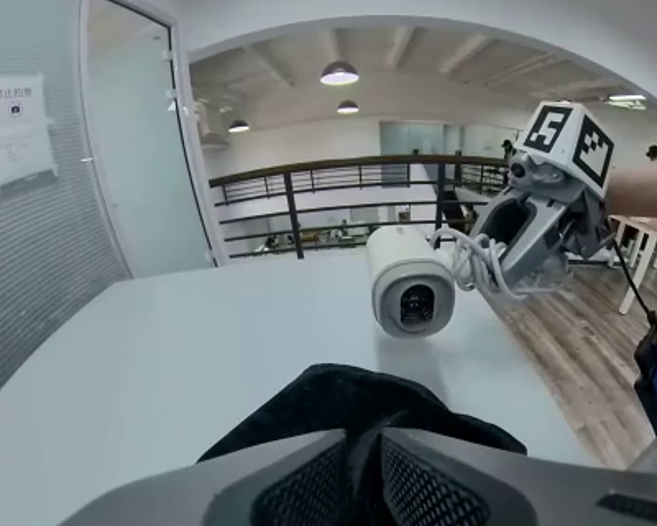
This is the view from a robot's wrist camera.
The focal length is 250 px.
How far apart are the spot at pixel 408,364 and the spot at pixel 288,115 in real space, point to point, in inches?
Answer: 231.7
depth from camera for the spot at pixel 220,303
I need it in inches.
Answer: 18.1
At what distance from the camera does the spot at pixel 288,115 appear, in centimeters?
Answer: 506.6
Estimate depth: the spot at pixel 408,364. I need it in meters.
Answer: 0.258
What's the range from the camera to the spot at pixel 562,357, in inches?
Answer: 38.9
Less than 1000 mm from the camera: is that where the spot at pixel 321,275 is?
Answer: Yes.
